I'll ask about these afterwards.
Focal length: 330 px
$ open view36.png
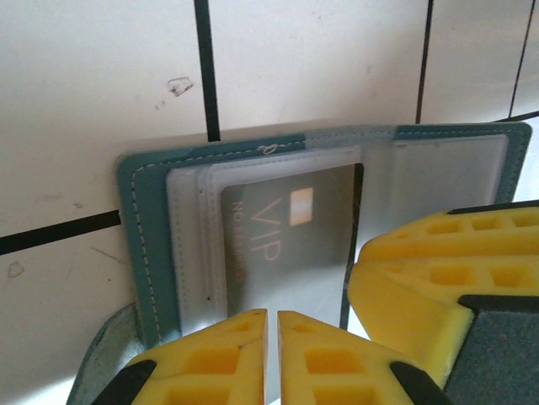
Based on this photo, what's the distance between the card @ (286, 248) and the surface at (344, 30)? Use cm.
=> 7.4
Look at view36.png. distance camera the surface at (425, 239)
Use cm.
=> 10.5
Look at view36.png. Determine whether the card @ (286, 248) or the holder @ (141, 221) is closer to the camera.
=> holder
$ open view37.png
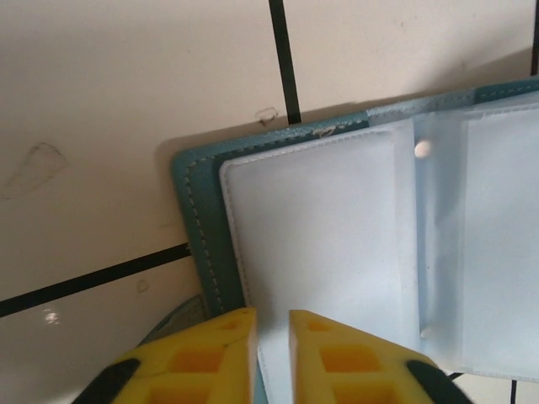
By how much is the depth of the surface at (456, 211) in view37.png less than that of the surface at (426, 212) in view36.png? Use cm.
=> 3.8
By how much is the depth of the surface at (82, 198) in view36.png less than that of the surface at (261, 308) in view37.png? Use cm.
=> 2.0
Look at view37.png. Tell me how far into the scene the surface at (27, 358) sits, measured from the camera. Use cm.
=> 8.3
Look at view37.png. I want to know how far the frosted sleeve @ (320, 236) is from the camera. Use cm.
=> 9.8
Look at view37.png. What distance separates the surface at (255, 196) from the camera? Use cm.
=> 9.0
